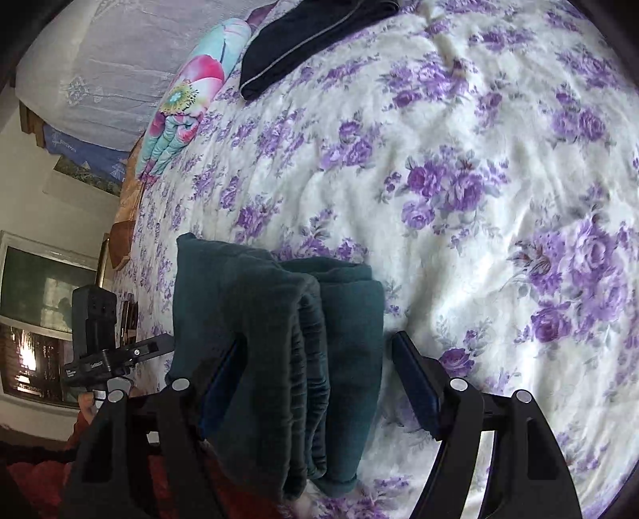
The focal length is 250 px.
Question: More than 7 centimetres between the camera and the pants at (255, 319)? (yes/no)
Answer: Yes

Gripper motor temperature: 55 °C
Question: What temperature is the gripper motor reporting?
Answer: The gripper motor is reporting 55 °C.

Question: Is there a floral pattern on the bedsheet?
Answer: Yes, there is.

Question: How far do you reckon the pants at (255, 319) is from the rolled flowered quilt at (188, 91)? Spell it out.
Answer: Fifty-two centimetres

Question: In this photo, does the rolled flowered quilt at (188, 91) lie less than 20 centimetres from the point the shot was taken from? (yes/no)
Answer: No

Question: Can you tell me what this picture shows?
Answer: A black gripper is reaching toward a folded dark teal garment on a bed covered with a white sheet patterned in purple flowers, with other folded fabrics and a window in the background.

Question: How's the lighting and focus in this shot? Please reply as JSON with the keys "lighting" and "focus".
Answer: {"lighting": "indoor, bright on the bed and dimmer toward the lower left", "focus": "mostly clear, slightly soft"}

